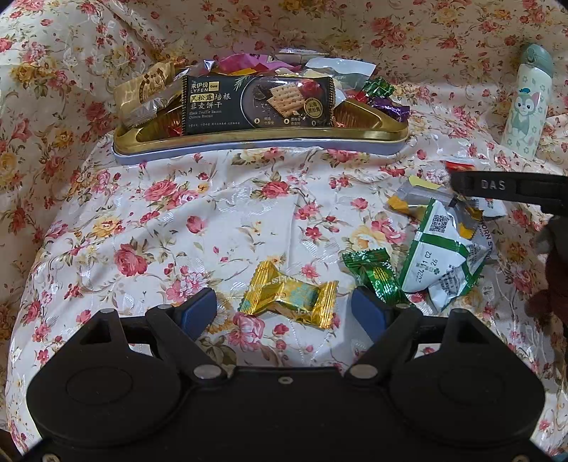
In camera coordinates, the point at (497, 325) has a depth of 14.0 centimetres.
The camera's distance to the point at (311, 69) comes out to 26.9 centimetres.
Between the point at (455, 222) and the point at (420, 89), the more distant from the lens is the point at (420, 89).
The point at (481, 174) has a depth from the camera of 15.5 centimetres.
